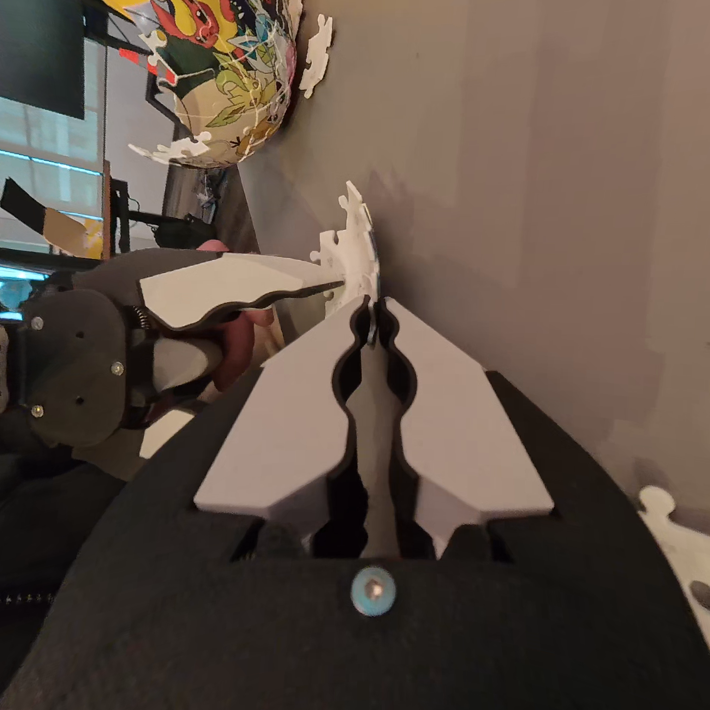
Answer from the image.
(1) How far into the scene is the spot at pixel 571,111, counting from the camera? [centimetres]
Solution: Maybe 9.1 cm.
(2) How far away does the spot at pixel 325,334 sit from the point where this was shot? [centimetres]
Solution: The depth is 10.9 cm.
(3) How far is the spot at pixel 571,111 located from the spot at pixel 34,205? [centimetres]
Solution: I'd say 299.4 cm.
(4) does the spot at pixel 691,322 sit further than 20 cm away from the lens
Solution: No.
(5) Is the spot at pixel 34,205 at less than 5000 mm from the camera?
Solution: Yes.
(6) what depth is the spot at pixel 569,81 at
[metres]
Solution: The spot at pixel 569,81 sits about 0.091 m away.
